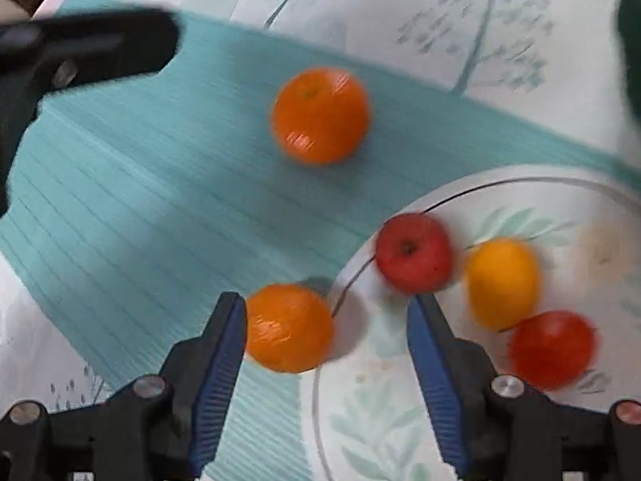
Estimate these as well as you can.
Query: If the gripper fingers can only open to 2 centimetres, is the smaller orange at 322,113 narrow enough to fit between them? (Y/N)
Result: N
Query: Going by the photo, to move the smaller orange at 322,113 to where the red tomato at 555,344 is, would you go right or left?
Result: right
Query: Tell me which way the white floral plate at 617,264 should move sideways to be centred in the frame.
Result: left
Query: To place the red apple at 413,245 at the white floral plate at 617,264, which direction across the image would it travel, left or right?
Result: right
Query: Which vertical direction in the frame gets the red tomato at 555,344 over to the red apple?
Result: up
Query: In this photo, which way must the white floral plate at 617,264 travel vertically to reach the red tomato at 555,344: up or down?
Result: down
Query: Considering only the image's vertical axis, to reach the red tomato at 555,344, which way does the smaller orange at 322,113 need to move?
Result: down
